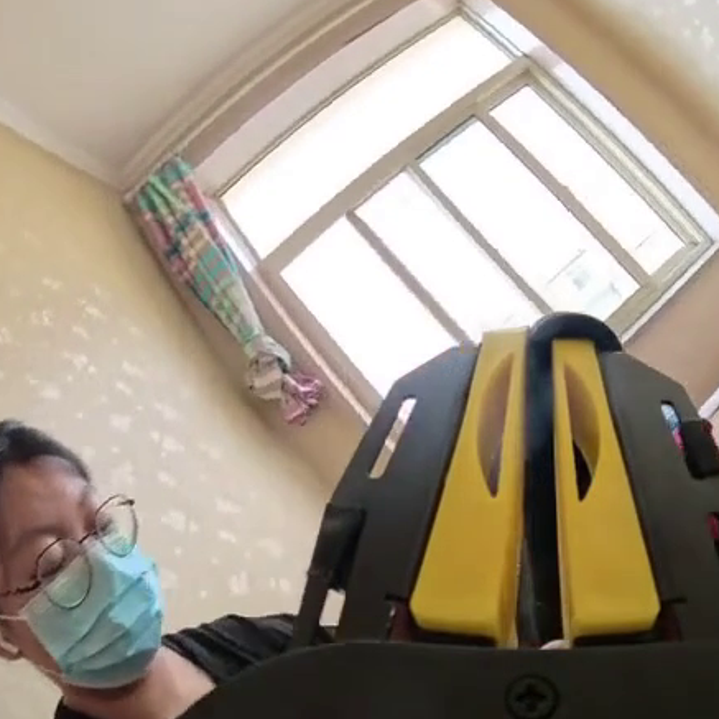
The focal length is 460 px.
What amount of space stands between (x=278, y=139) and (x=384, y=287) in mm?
1146

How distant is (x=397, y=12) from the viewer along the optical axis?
84.68 inches

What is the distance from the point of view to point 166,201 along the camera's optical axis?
2.333 m

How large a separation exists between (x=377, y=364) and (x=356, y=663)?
85.09 inches

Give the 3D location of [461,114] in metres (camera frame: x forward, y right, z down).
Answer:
(2.217, 0.464, -1.298)

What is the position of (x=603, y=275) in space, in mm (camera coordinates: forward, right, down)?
(1846, 1072, -385)

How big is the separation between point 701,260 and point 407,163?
5.048 ft

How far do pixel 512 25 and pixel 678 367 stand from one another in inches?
78.22

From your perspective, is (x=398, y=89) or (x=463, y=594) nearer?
(x=463, y=594)

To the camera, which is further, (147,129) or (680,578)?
(147,129)

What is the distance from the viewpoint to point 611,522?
6.3cm

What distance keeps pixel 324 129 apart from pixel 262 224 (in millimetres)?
638

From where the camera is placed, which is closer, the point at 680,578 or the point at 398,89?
the point at 680,578

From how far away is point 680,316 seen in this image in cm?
155.2

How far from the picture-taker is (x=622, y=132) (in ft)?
5.830

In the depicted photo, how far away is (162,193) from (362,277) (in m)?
1.176

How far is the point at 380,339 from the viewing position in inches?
87.55

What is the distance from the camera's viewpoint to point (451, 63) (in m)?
2.296

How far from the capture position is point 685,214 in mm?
1654

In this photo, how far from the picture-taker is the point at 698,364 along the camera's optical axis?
1499 millimetres

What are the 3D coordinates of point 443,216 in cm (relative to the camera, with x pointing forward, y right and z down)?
(219.7, 38.5, -70.4)
